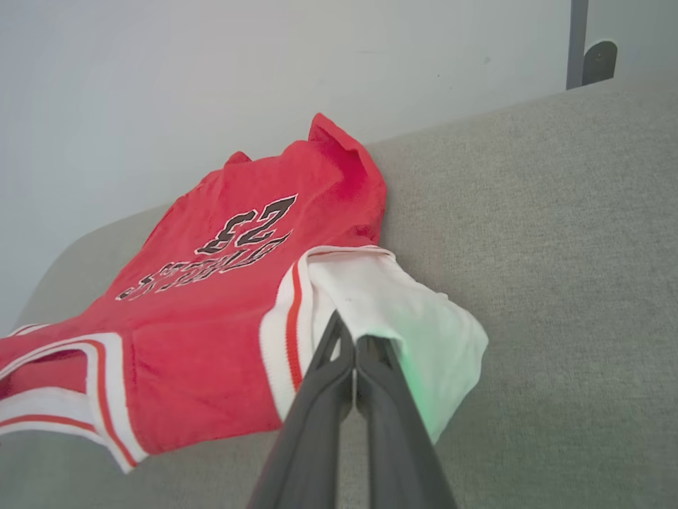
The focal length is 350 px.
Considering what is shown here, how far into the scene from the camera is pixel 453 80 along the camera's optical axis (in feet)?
1.586

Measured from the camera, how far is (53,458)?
1.077 feet

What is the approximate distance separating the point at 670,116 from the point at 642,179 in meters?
0.076

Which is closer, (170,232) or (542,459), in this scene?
(542,459)

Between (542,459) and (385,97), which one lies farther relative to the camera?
(385,97)

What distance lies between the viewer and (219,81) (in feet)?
1.707

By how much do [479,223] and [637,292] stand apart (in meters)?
0.105

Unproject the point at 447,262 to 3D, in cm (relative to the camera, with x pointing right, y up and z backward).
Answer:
(7.9, -0.6, -25.2)

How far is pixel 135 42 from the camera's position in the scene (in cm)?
48.2

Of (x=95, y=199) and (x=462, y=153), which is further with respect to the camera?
(x=95, y=199)

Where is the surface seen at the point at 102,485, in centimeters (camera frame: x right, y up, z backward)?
(-19.6, -19.1, -28.6)

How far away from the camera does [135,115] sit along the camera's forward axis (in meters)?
0.583

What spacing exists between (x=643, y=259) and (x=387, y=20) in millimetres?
395

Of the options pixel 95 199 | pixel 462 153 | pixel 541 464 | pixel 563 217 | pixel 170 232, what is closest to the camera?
pixel 541 464

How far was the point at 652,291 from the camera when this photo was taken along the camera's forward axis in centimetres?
19.0

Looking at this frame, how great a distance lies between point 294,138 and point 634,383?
54.4cm

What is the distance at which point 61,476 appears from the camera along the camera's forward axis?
313mm

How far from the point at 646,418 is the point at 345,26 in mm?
487

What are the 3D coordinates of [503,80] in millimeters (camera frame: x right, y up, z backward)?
(230, 244, -476)

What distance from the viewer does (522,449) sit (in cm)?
17.9

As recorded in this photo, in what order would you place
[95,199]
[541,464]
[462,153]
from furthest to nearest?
[95,199] → [462,153] → [541,464]

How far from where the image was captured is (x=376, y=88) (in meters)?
0.507

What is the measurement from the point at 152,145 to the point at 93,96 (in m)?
0.111
